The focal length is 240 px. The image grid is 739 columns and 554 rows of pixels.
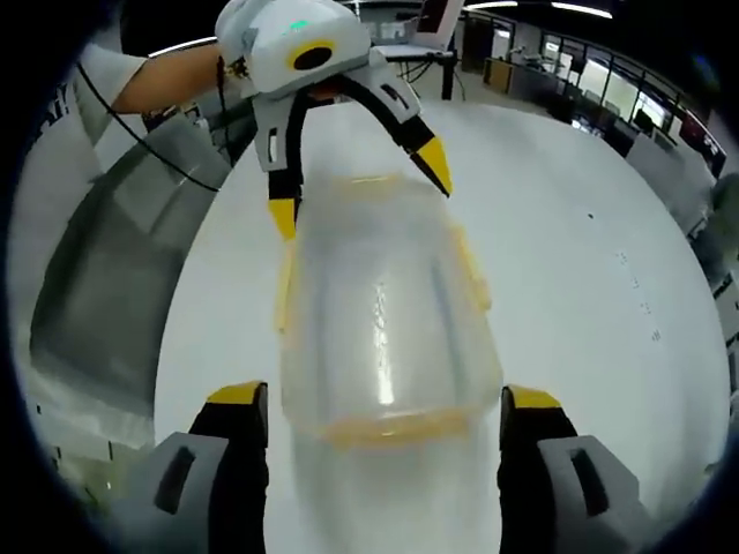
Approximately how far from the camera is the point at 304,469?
0.440 feet

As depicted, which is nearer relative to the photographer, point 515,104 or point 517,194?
point 517,194

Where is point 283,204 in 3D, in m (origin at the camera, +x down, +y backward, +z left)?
(-0.058, -0.170, 0.073)

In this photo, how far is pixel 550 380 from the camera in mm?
158

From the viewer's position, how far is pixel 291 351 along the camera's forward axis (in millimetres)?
181

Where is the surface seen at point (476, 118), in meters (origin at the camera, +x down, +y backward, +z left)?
(-0.386, -0.456, -0.231)

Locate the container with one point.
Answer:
(387, 312)

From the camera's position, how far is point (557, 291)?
203 mm

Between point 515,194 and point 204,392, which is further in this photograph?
point 515,194

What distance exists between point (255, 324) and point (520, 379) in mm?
233

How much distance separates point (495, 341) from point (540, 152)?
1.428ft

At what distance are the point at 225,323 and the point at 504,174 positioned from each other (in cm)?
41.0

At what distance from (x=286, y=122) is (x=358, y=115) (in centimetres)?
40.4

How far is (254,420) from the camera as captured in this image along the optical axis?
0.229 feet

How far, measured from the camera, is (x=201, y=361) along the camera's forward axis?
17.8 centimetres

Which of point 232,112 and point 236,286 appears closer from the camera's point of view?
point 236,286

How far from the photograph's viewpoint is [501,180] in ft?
0.997

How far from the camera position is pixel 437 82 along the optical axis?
2728 millimetres
